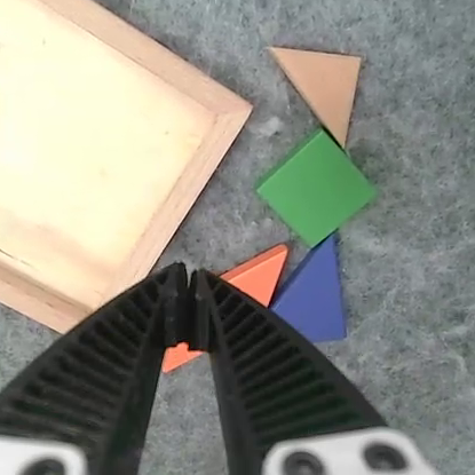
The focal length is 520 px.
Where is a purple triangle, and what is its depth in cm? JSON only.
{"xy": [309, 302], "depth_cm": 22.8}
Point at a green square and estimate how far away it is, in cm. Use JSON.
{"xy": [316, 188], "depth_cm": 21.5}
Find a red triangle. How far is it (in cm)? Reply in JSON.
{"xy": [255, 277], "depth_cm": 22.3}
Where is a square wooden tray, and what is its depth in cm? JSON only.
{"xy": [37, 145], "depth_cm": 20.8}
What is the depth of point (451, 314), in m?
0.24
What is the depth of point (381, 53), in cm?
20.8
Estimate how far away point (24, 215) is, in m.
0.22
